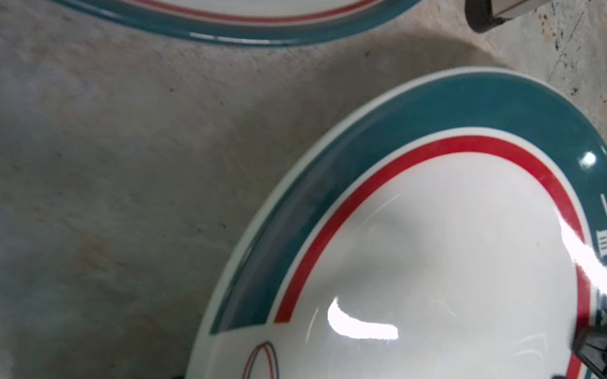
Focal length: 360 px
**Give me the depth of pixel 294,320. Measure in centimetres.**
About 10.9 centimetres

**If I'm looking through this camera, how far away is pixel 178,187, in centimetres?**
About 10.9 centimetres

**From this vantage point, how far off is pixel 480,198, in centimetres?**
About 13.3 centimetres

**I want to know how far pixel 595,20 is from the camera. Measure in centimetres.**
About 17.0 centimetres

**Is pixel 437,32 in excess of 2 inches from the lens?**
Yes

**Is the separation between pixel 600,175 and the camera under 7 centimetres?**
No

